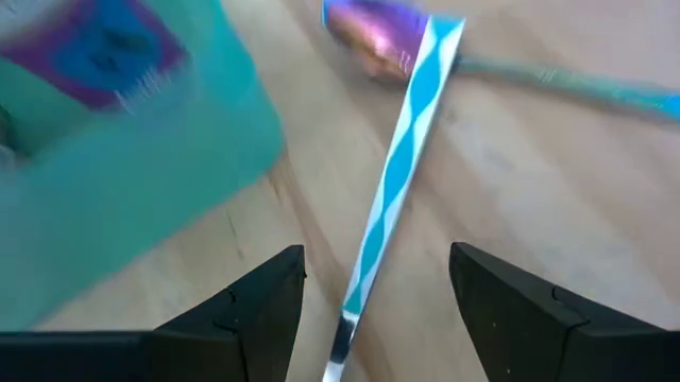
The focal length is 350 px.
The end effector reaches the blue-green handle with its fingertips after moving 3.7 inches to the right, 1.8 inches up and 1.0 inches forward.
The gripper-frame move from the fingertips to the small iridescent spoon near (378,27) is 0.1 inches to the right, 2.8 inches up and 1.9 inches forward.
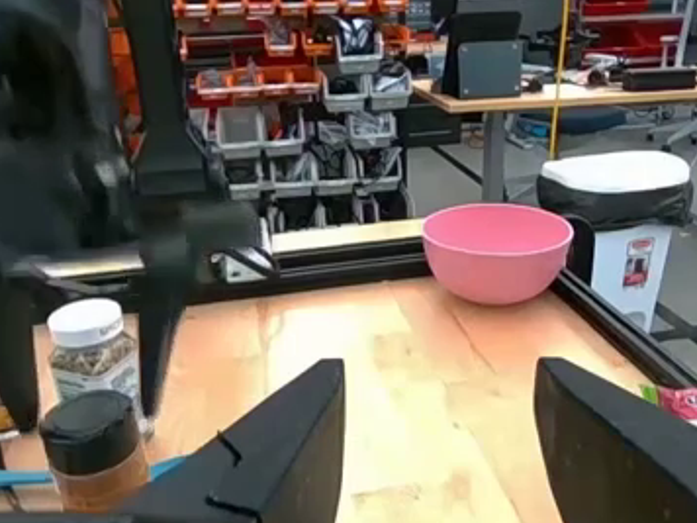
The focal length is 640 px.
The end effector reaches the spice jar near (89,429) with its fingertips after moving 5.9 inches to the left, 4.8 inches down and 6.4 inches forward.
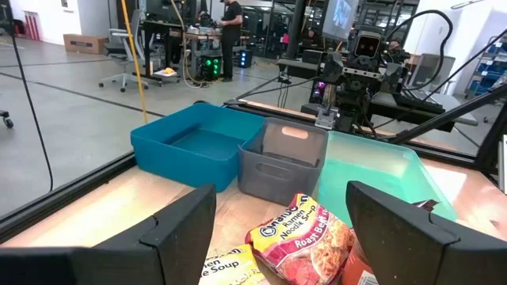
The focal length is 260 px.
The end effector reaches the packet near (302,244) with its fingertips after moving 1.7 inches to the right, 5.9 inches down and 5.5 inches forward.
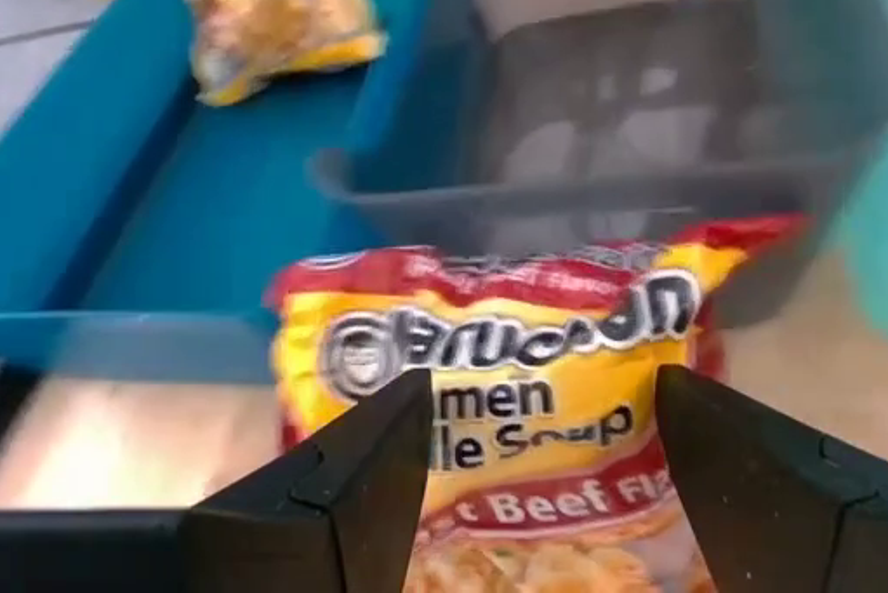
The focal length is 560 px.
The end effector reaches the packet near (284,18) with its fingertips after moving 4.6 inches to the left, 3.4 inches up and 8.9 inches forward.
